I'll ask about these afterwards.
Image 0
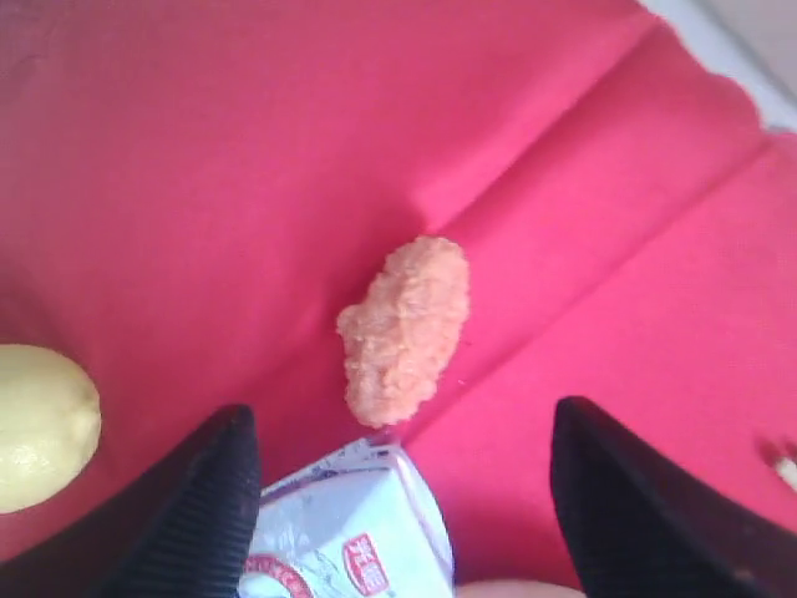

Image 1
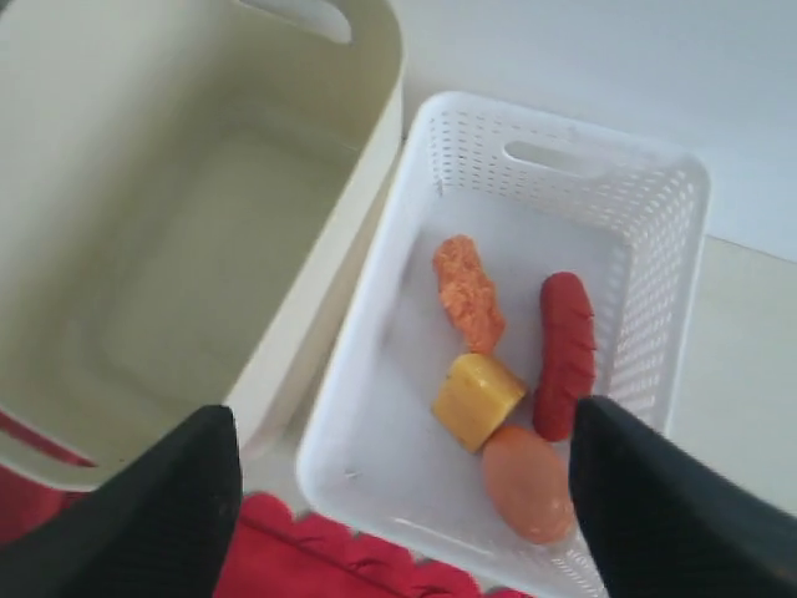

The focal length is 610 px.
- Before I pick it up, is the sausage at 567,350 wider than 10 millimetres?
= Yes
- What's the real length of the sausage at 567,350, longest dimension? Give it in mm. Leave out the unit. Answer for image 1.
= 94
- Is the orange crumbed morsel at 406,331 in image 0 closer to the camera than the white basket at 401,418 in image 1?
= Yes
